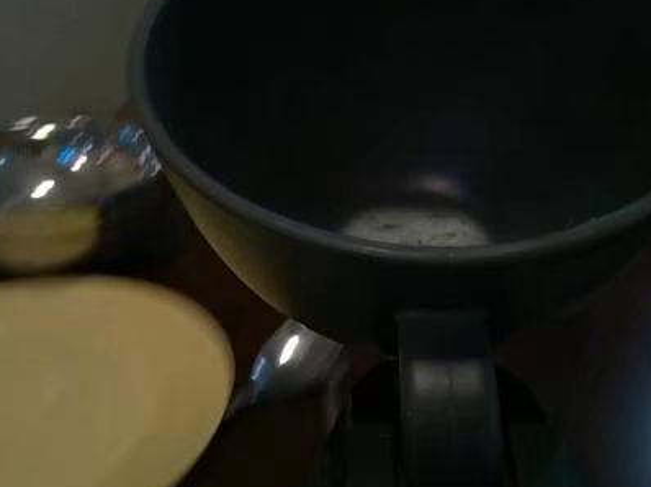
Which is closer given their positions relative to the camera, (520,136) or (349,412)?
(349,412)

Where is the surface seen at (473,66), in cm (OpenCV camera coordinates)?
(3.4, -4.0, 15.3)

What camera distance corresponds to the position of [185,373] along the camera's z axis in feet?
1.014

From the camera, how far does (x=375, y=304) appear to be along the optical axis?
8.7 centimetres

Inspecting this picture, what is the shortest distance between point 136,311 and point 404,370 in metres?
0.295

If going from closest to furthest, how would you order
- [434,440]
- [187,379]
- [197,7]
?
1. [434,440]
2. [197,7]
3. [187,379]

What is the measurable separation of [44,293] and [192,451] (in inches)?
6.27

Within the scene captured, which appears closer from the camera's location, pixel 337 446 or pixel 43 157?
pixel 337 446

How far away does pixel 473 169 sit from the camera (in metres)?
0.163

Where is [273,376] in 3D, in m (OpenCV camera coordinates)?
(-0.024, 0.063, 0.311)

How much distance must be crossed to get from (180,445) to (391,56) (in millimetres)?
182

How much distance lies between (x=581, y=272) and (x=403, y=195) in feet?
0.283

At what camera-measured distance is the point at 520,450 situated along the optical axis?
3.08 inches

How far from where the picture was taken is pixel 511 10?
142 millimetres

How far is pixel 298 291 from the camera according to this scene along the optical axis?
0.094m

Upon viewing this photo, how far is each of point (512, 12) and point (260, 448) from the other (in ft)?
0.675

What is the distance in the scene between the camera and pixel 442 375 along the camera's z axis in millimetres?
77

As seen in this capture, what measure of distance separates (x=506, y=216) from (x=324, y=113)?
0.049 meters

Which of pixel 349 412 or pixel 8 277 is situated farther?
pixel 8 277

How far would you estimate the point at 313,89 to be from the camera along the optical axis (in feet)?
0.504

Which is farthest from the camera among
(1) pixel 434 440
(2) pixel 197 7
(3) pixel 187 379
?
(3) pixel 187 379

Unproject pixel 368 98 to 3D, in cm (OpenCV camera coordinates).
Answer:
(1.0, -3.4, 16.0)

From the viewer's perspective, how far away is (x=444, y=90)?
0.519 feet
